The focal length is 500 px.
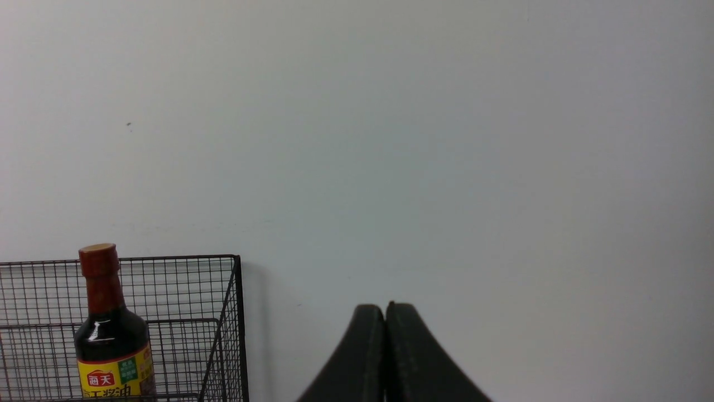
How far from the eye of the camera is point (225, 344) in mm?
600

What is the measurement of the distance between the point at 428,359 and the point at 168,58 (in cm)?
57.3

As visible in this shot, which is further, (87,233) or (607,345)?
(607,345)

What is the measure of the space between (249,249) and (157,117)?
0.611ft

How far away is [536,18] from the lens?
1.920 feet

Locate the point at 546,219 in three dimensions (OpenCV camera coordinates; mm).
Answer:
(224, 12, 636)

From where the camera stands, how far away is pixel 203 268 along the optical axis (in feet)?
2.05

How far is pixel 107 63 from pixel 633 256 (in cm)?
67.6

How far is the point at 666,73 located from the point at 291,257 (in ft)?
1.65

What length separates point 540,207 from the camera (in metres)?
0.63

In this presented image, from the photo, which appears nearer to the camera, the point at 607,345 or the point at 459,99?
the point at 459,99

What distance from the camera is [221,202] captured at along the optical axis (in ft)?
2.00

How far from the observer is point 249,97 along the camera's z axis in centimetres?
58.6

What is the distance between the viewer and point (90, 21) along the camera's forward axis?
1.836 feet

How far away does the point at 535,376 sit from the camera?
681 millimetres

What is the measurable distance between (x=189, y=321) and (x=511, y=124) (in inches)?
18.29

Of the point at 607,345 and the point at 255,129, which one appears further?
the point at 607,345

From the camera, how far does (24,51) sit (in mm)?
562

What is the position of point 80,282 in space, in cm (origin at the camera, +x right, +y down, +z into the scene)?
(-35.1, 8.8, 62.1)

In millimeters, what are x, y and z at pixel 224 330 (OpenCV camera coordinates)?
(-170, 143, 603)

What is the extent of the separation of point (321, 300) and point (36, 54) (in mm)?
431
